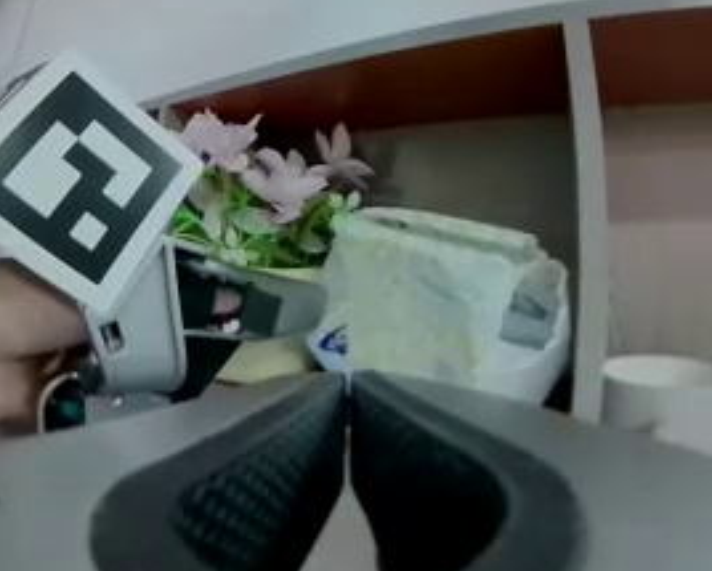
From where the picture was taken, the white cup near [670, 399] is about 17.5 cm away.
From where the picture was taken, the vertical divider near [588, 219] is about 15.4 cm away.
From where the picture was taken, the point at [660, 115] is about 23.6 cm away.
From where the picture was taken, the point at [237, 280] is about 17.1 cm away.
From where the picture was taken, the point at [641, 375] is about 22.1 cm away.
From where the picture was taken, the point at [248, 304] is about 17.9 cm away.
